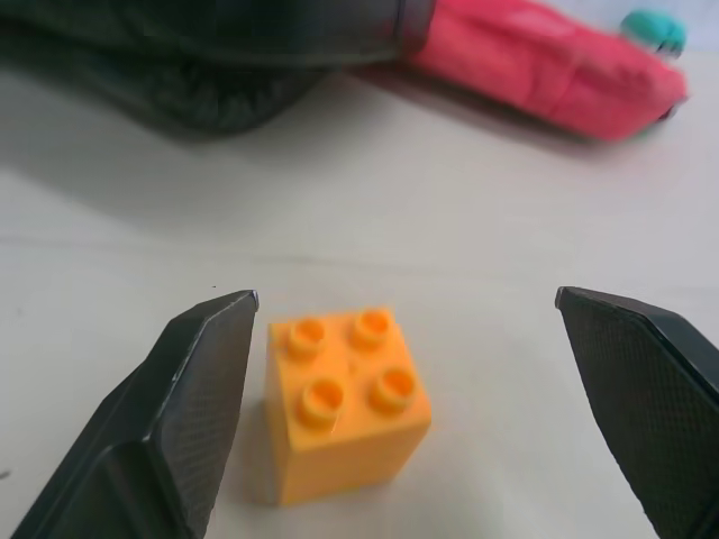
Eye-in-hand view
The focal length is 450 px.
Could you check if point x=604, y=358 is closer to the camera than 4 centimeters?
No
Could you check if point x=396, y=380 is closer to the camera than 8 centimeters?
No
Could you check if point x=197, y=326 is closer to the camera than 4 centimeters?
No
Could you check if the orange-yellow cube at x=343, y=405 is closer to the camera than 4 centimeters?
No
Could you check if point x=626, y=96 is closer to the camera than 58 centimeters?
Yes
